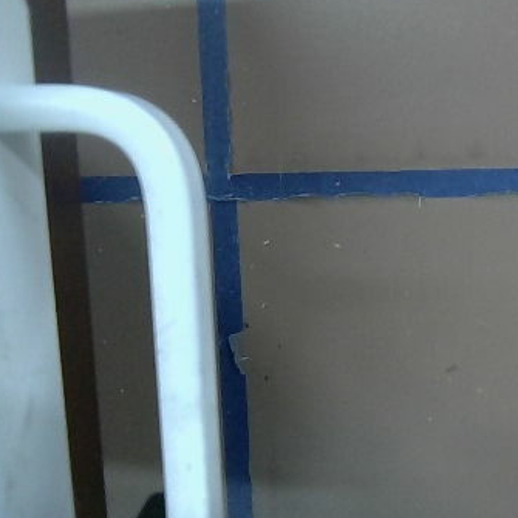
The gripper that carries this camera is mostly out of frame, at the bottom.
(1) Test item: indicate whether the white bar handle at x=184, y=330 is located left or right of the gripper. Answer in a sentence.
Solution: From the hand's current position, the white bar handle at x=184, y=330 is to the left.
